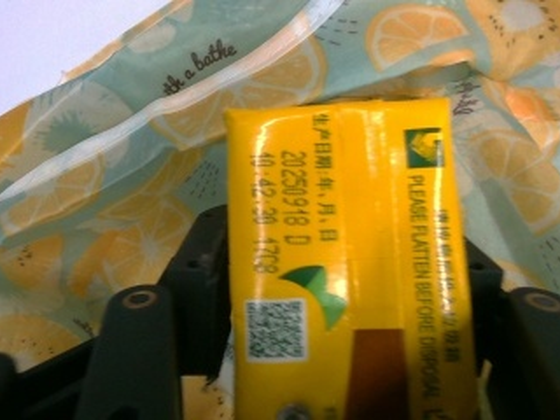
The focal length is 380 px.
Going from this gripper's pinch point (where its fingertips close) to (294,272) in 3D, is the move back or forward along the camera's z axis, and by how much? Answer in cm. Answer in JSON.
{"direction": "back", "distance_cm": 4.5}

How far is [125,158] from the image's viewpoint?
0.350ft

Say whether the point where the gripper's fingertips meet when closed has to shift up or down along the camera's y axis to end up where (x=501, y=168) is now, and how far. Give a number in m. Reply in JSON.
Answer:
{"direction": "up", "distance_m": 0.020}

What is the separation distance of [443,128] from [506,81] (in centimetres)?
9.6

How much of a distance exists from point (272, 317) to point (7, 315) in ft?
0.358

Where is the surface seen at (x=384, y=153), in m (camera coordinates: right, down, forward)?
(0.020, -0.011, 0.071)

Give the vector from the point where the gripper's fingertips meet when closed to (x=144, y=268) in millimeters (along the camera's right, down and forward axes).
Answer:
(-71, 18, 55)

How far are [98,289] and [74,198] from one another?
74mm

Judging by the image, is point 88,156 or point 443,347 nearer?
point 443,347

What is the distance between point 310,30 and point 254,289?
79 millimetres

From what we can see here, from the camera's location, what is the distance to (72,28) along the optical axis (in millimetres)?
182

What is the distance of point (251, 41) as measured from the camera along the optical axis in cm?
11.3

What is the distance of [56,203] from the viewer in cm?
10.8

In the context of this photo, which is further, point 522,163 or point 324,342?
point 522,163

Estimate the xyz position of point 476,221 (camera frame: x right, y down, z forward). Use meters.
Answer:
(0.061, 0.004, 0.117)

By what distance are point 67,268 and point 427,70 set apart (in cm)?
15.3

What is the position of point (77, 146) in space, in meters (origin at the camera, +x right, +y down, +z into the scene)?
(-0.060, -0.019, 0.112)

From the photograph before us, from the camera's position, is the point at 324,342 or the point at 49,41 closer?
the point at 324,342

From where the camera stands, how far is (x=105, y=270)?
0.552 ft

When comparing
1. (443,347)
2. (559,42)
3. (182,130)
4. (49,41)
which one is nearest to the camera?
(443,347)

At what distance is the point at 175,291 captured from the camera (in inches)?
3.00

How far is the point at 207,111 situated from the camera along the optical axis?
107 mm

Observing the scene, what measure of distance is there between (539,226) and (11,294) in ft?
0.567

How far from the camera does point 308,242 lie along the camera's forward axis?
0.227ft

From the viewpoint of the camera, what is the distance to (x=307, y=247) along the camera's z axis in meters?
0.069

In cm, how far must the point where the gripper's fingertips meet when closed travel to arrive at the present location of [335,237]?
4.4

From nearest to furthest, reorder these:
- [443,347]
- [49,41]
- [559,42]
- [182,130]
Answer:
[443,347] → [182,130] → [559,42] → [49,41]
